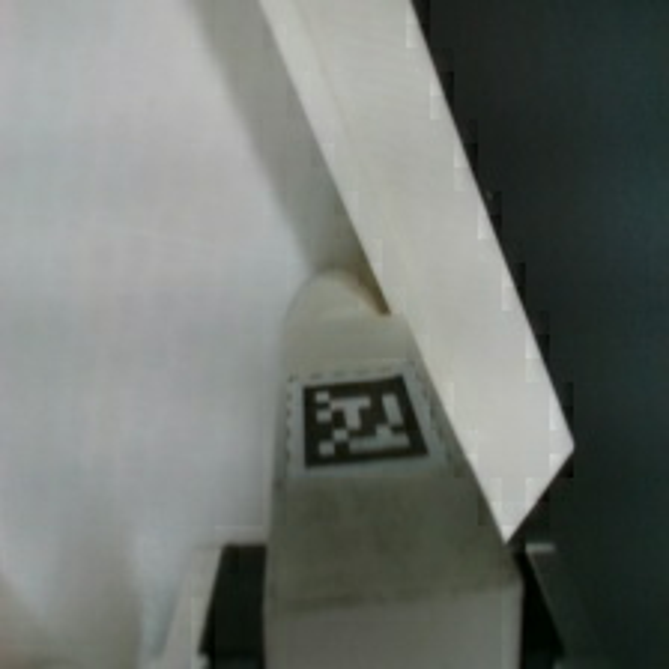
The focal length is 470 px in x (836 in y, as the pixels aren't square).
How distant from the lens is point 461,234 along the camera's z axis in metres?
0.118

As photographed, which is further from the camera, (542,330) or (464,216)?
(542,330)

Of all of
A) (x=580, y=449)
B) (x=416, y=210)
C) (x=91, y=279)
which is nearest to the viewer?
(x=416, y=210)

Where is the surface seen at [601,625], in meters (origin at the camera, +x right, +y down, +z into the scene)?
(0.096, 0.061, 0.174)

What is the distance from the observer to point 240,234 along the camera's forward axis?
0.455ft

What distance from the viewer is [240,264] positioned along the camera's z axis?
0.140 meters

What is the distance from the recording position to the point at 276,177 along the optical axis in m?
0.137

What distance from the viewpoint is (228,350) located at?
0.144 metres

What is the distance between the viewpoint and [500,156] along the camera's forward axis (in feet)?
0.469

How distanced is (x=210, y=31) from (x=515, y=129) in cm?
9.0

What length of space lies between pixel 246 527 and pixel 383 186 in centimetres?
7.9

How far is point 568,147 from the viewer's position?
0.145 meters

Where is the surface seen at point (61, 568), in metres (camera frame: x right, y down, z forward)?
(-0.088, 0.043, 0.150)

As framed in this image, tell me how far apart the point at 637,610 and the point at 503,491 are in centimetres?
8.6

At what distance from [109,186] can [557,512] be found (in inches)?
6.12

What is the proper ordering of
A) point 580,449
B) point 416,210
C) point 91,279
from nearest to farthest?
point 416,210 < point 91,279 < point 580,449

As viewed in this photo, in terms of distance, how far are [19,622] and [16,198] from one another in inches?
3.05

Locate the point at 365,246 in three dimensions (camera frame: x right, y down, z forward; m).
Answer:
(0.006, -0.011, 0.116)

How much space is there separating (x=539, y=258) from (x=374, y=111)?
6.9 centimetres

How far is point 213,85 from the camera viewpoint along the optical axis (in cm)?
13.1

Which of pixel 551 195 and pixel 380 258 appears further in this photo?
pixel 551 195

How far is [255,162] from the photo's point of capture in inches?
5.35

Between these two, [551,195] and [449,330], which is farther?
[551,195]
